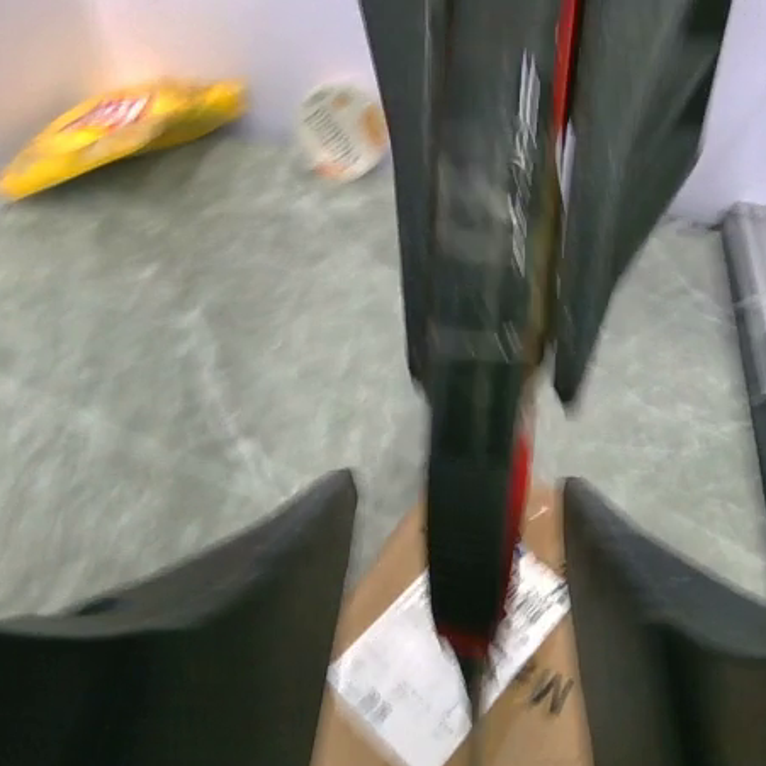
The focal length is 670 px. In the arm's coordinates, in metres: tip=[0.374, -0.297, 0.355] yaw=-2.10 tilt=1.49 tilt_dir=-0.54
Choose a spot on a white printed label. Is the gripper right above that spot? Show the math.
White printed label: pixel (396, 680)
Going straight down, the gripper lands at: (457, 490)
Error right in the image ~ -0.009 m
Error up in the image ~ 0.012 m (measured parallel to the ground, though from here the point appears below the landing spot)
Image right, in the arm's axes = (cos(yaw), sin(yaw)) = (cos(-2.10), sin(-2.10)) = (-0.505, -0.863)
Image up, in the arm's axes = (-sin(yaw), cos(yaw)) = (0.863, -0.505)
Move = error right * image right + error up * image up = -0.009 * (-0.505, -0.863) + 0.012 * (0.863, -0.505) = (0.015, 0.002) m
Goal = tip + move = (0.374, -0.297) + (0.015, 0.002) = (0.389, -0.295) m
Length of the move = sqrt(0.015**2 + 0.002**2) = 0.015 m
Lined up (within 0.02 m)? 0.015 < 0.02, so yes
